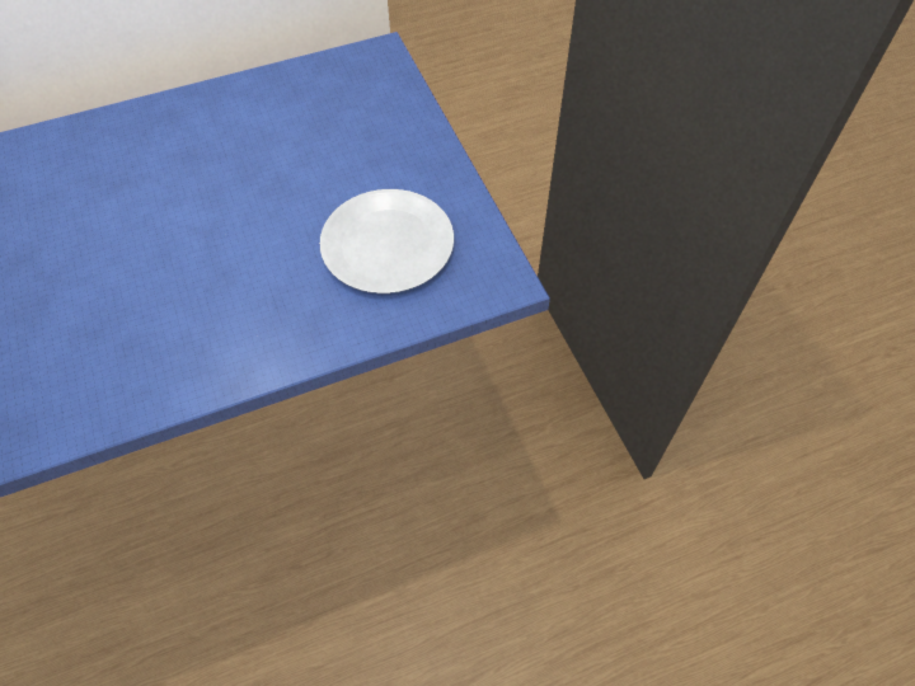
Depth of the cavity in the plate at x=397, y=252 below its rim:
1.1 centimeters
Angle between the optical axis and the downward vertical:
32°
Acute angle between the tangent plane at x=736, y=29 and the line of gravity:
0°
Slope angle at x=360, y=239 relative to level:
0°
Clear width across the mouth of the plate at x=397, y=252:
17.0 centimeters
